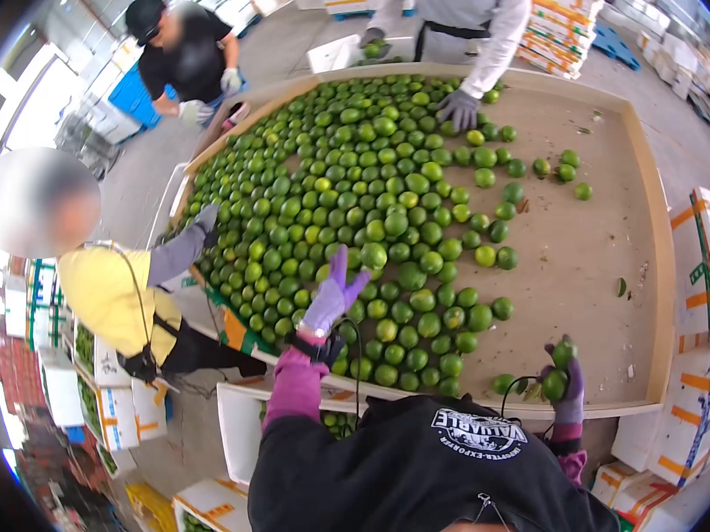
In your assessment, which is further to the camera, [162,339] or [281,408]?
[162,339]

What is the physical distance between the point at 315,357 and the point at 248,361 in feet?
3.566

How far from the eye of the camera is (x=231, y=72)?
0.905m

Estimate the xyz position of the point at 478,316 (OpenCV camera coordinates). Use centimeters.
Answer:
(26.6, 11.1, 54.5)

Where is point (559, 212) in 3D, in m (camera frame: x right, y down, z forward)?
(0.547, -0.142, 0.570)

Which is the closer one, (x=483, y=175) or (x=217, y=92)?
(x=483, y=175)

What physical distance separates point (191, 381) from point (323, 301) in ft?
5.892

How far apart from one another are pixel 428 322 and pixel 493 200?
0.365m

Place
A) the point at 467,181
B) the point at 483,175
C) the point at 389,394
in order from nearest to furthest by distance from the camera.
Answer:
1. the point at 389,394
2. the point at 483,175
3. the point at 467,181

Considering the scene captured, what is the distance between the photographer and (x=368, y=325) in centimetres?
67.4

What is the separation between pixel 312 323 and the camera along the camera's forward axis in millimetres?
421

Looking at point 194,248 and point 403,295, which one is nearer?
point 403,295

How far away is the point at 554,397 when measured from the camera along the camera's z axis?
1.169 feet

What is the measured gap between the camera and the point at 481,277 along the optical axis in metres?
0.608

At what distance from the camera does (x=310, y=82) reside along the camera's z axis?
2.994 ft

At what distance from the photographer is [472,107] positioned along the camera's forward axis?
648mm

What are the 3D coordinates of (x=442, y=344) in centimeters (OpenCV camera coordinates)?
(19.2, 17.6, 56.8)

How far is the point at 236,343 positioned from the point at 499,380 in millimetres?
675

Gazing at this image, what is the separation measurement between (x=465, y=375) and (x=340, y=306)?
1.201 ft

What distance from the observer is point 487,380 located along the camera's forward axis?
0.541 m

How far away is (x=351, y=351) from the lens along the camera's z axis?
0.630m

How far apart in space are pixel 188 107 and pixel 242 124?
265 mm

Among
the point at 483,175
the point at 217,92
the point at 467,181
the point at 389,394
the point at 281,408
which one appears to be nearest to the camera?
the point at 281,408
